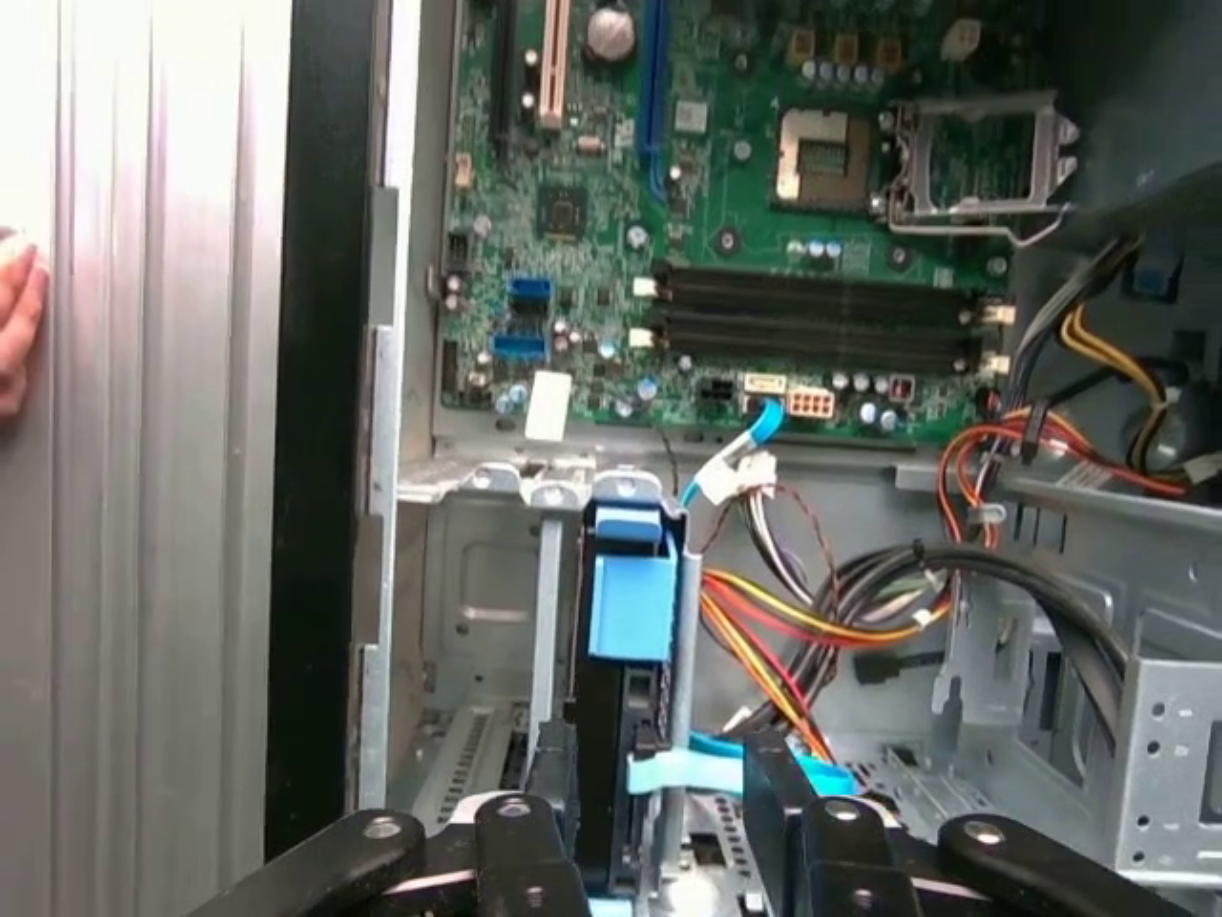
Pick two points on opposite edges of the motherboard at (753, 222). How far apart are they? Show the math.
True size ≈ 25.1 cm
Endpoints: (447, 222), (1056, 222)
Size in the image = 1056 - 447 = 609 px
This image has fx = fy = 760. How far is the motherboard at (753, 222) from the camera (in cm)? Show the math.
Depth = focal length × true size / size in the image = 760 × 25.1 / 609 = 31.3 cm
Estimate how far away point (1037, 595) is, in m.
0.264
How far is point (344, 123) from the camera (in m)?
0.166
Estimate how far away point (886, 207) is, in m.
0.323
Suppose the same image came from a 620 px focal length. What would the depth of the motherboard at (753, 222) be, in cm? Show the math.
Depth = focal length × true size / size in the image = 620 × 25.1 / 609 = 25.6 cm
